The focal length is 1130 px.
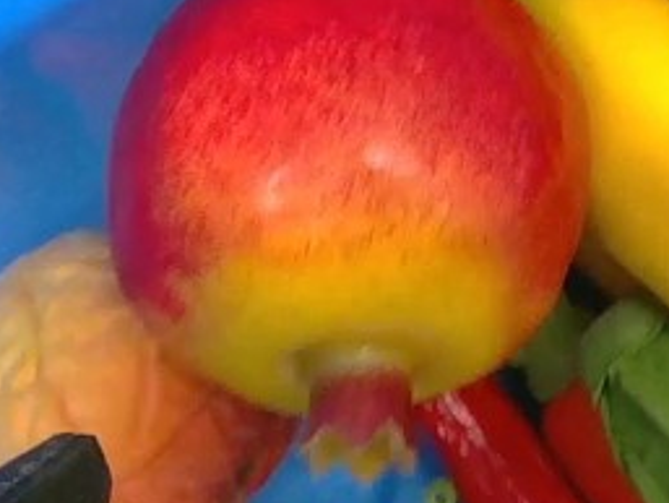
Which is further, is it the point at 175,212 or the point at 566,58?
the point at 566,58

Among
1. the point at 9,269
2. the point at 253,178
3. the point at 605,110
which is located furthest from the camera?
the point at 9,269

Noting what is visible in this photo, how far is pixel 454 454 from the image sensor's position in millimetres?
237

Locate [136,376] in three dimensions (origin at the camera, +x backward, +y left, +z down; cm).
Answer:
(-19.0, 3.2, 2.1)

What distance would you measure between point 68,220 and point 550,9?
3.73 inches

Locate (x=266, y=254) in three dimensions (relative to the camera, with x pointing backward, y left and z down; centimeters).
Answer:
(-14.7, 0.8, 0.0)

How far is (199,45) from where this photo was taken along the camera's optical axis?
153 mm

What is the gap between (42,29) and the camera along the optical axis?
0.15 metres

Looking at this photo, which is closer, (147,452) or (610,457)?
(147,452)

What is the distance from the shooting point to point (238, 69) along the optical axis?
0.488 feet

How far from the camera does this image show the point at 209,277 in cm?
15.2

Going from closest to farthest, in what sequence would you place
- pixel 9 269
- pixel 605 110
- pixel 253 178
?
1. pixel 253 178
2. pixel 605 110
3. pixel 9 269

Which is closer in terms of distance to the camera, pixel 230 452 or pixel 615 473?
pixel 230 452

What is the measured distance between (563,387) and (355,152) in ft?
0.34

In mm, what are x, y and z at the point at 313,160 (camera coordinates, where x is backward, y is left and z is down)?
(-145, 2, -11)

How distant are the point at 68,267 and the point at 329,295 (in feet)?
0.24

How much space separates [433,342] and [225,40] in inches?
1.92

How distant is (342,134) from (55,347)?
7.5 cm

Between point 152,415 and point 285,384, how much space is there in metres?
0.04

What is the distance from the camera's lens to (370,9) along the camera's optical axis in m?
0.15

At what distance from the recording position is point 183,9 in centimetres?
15.9

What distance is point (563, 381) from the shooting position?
0.750ft

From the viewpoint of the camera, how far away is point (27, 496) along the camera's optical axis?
123mm
